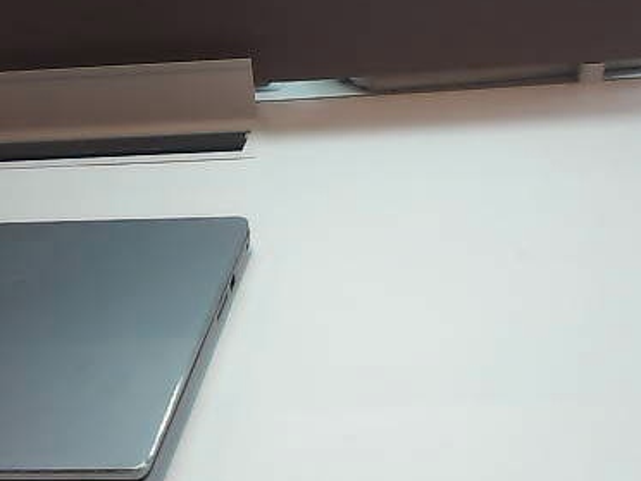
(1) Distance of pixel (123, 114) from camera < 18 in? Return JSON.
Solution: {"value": false}
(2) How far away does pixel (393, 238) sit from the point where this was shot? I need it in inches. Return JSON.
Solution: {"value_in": 19.8}
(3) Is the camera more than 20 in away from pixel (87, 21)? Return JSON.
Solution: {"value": true}
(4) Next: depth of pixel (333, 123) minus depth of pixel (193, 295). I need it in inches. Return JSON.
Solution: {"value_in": 11.7}
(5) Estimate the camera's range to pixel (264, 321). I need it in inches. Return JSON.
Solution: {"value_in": 16.9}
